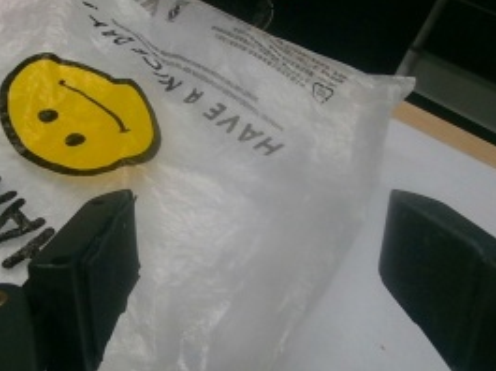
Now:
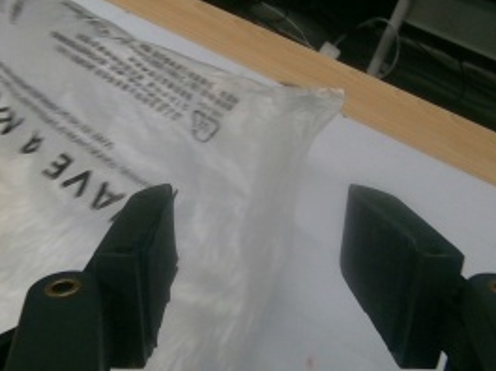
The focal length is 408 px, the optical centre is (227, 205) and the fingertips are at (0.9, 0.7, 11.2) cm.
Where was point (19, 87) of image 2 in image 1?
[181, 60]
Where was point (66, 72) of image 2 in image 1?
[223, 51]
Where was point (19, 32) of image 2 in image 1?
[177, 27]
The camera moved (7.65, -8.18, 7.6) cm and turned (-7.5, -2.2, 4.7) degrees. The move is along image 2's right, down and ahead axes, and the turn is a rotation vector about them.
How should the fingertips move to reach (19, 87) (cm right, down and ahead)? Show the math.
In image 1: (181, 60)
Lens distortion: small
Corrected for the turn = (181, 60) rotated by (7.5, 2.2, -4.7) degrees = (180, 1)
Shift in x = 180 − 19 = 161 px
Pixels from centre = 180 − 227 = -47 px
Depth = (focal length × move right − pixels from centre × move ahead) ÷ shift = (408 × 7.65 − (-47) × 7.6) ÷ 161 = (3121.2 − (-357.2)) ÷ 161 = 3478.4 ÷ 161 = 21.6 cm
Right of the camera = (x − centre x) × depth ÷ focal length = (19 − 227) × 21.6 ÷ 408 = -11.0 cm
Down from the camera = (y − centre y) × depth ÷ focal length = (87 − 205) × 21.6 ÷ 408 = -6.2 cm
From the fingertips = (right, down, depth) − fingertips = (-11.0, -6.2, 21.6) − (0.9, 0.7, 11.2) = (-11.9, -6.9, 10.4) cm
Between the fingers? no
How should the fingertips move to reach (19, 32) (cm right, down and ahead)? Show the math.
In image 1: (177, 27)
Lens distortion: small
Corrected for the turn = (177, 27) rotated by (7.5, 2.2, -4.7) degrees = (172, -35)
Shift in x = 172 − 19 = 153 px
Pixels from centre = 172 − 227 = -55 px
Depth = (focal length × move right − pixels from centre × move ahead) ÷ shift = (408 × 7.65 − (-55) × 7.6) ÷ 153 = (3121.2 − (-418)) ÷ 153 = 3539.2 ÷ 153 = 23.1 cm
Right of the camera ≈ -11.9 cm
Down from the camera ≈ -9.9 cm
From the fingertips = (right, down, depth) − fingertips = (-11.9, -9.9, 23.1) − (0.9, 0.7, 11.2) = (-12.8, -10.6, 11.9) cm
Between the fingers? no
